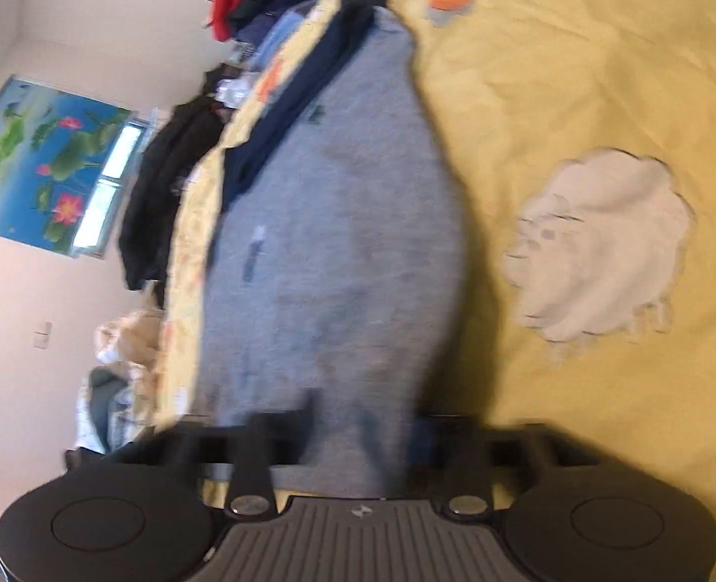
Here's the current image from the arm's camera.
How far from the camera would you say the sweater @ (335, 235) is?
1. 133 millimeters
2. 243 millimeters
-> 2
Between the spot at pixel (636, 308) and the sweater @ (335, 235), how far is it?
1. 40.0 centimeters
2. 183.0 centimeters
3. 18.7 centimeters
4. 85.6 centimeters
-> 3
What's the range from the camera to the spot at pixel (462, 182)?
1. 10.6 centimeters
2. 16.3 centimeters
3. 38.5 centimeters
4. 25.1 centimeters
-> 2
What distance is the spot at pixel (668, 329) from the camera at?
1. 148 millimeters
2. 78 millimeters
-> 2
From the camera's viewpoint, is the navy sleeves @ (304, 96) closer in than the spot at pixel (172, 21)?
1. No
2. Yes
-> 2
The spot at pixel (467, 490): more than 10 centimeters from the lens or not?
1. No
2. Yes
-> 1
